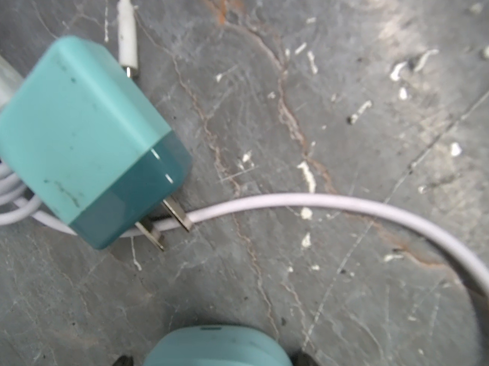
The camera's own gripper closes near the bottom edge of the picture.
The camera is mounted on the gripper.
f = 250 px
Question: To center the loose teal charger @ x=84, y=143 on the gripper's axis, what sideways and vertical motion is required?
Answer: 1.4 inches left / 2.9 inches up.

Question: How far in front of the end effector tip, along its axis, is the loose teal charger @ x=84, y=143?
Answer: 0.3 inches.

